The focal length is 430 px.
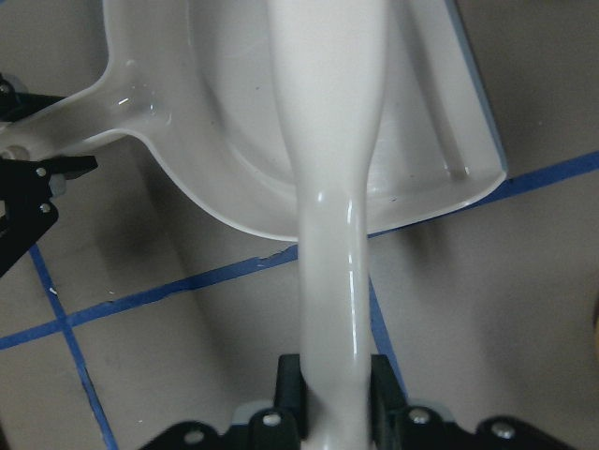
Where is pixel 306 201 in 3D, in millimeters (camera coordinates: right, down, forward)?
(0, -7, 141)

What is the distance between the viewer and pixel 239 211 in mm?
245

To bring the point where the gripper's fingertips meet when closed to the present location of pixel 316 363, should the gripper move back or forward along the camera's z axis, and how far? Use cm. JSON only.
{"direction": "back", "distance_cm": 2.7}

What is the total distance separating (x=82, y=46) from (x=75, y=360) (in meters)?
0.239

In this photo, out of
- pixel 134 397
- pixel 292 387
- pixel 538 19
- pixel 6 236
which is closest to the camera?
pixel 292 387

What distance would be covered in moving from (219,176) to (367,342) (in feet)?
0.519

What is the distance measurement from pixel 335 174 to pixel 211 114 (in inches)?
6.34

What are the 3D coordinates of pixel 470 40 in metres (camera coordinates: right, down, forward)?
(0.091, -0.100, 0.237)

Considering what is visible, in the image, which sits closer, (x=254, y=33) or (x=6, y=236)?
(x=6, y=236)

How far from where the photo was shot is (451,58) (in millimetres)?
240

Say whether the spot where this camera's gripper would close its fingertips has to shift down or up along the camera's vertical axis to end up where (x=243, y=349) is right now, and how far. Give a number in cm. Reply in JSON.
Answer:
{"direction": "down", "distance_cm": 3.1}

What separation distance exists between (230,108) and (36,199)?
124 millimetres

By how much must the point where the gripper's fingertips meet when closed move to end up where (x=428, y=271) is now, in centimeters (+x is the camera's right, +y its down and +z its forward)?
(6.5, -3.0, 10.7)

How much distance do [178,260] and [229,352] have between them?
0.076 metres

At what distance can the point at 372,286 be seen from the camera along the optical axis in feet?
0.915

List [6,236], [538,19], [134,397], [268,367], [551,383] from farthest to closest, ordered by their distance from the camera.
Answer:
[134,397]
[268,367]
[551,383]
[538,19]
[6,236]

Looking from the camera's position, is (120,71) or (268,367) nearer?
(120,71)

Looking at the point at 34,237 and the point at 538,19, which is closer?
the point at 34,237

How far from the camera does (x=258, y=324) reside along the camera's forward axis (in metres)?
0.303

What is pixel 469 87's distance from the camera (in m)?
0.241

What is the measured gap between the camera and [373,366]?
14.6cm

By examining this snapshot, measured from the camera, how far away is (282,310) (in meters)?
0.297

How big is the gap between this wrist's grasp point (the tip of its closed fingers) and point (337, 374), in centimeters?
3.2

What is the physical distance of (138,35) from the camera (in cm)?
25.1

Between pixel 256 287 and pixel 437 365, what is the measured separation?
0.420 feet

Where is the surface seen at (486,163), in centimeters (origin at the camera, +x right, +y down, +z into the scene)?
(10.2, -3.3, 24.4)

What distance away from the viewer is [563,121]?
23.6 cm
